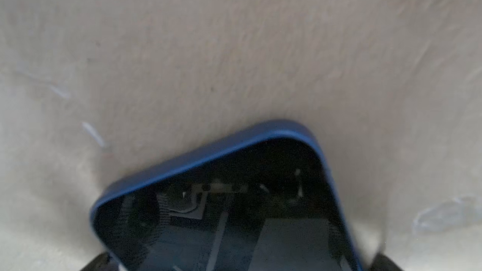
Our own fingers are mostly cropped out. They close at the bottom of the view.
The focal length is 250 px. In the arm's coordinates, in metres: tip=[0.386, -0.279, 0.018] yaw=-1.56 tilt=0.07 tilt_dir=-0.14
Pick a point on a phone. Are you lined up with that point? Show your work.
Phone: at (250, 239)
Going straight down, the gripper lands at: (248, 268)
Gap right in the image ≈ 0.001 m
Gap up in the image ≈ 0.021 m
Image right, in the arm's axes = (cos(yaw), sin(yaw)) = (cos(-1.56), sin(-1.56)) = (0.011, -1.000)
Image up, in the arm's axes = (-sin(yaw), cos(yaw)) = (1.000, 0.011)
Move = gap right · image right + gap up · image up = 0.001 · (0.011, -1.000) + 0.021 · (1.000, 0.011) = (0.021, -0.001) m
New position = tip + move = (0.386, -0.279) + (0.021, -0.001) = (0.407, -0.280) m
Distance to move = √(0.021² + (-0.001)²) = 0.021 m
Lined up (within 0.02 m)? 0.021 ≥ 0.02, so no
